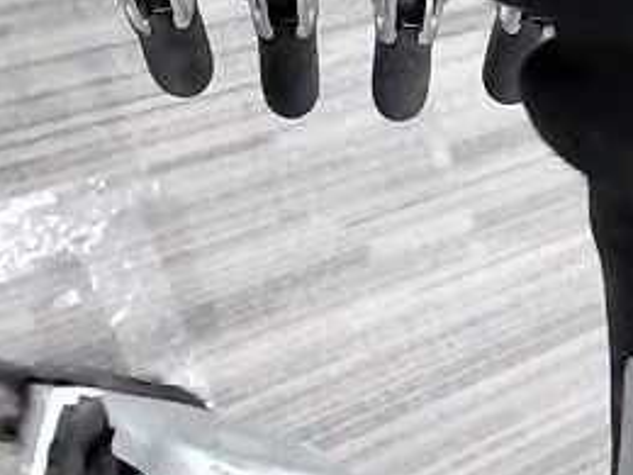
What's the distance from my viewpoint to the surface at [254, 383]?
~0.596 m
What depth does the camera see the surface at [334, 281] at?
~0.621 m
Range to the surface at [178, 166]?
~0.591 m
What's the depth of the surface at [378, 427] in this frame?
~0.624 m
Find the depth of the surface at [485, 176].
~0.671 m
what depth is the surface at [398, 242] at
~0.641 m
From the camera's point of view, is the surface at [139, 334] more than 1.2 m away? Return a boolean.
False
